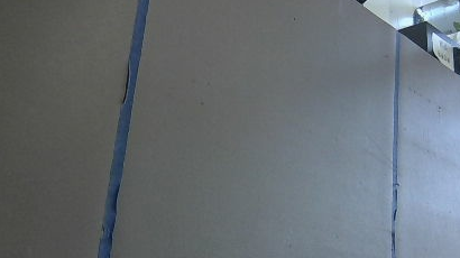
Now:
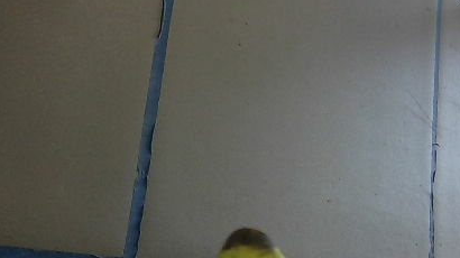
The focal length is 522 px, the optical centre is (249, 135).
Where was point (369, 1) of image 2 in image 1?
[328, 53]
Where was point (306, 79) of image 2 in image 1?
[267, 131]
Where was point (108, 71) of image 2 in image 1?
[75, 137]
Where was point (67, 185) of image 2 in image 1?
[36, 247]
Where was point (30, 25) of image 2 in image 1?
[1, 100]
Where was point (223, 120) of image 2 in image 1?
[186, 176]
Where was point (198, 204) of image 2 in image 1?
[161, 257]
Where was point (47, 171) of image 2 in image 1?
[16, 235]
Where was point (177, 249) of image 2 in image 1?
out of view
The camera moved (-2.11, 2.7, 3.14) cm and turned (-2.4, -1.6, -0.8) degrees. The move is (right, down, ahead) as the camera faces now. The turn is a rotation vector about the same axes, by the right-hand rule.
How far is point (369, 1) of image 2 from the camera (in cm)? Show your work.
Same point in image 1: (328, 53)
Lens distortion: small
With the camera's turn undone = (328, 53) rotated by (2.4, 1.6, 0.8) degrees = (345, 31)
Disparity in y = 31 - 1 = 30 px
Pixels from centre = 31 - 135 = -104 px
Depth = (focal length * move down - pixels from centre * move ahead) / disparity = (522 * 2.7 - (-104) * 3.14) / 30 = (1409.4 - (-326.56)) / 30 = 1735.96 / 30 = 57.9 cm
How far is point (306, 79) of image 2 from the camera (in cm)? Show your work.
Same point in image 1: (267, 131)
Lens distortion: small
With the camera's turn undone = (267, 131) rotated by (2.4, 1.6, 0.8) degrees = (282, 109)
Disparity in y = 109 - 79 = 30 px
Pixels from centre = 109 - 135 = -26 px
Depth = (focal length * move down - pixels from centre * move ahead) / disparity = (522 * 2.7 - (-26) * 3.14) / 30 = (1409.4 - (-81.64)) / 30 = 1491.04 / 30 = 49.7 cm
